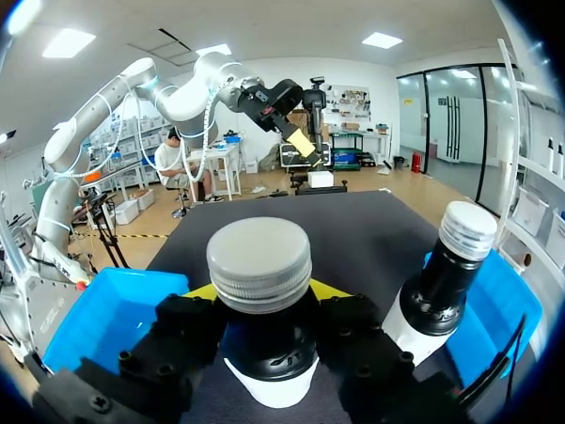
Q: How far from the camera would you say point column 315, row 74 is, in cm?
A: 346.6 cm
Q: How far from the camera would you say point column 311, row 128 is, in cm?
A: 230.7 cm
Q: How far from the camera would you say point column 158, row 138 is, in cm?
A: 360.9 cm
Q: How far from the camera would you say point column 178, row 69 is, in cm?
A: 287.1 cm
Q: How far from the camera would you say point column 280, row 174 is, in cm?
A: 365.5 cm
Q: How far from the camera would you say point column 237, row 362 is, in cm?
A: 7.8 cm
